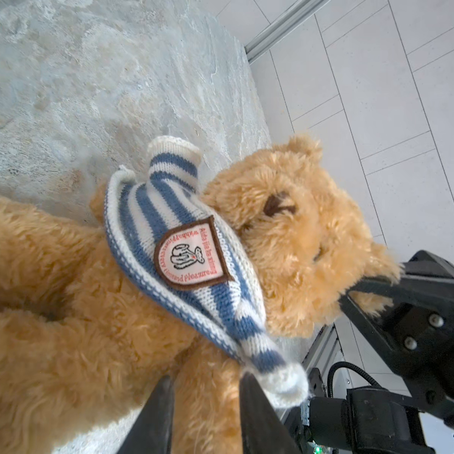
- If you push the teddy bear sideways from its left side, as seen from the camera, does it move toward the gripper or away from the gripper?
A) toward the gripper
B) away from the gripper
- A
- One statement says the blue-and-white striped knit shirt near 151,207 is right of the image centre; another says it is left. Which should be rejected, the first or the second?
A) the first
B) the second
- A
- Suppose the teddy bear gets nudged to the right in the picture; would it end up more centred?
A) yes
B) no
- A
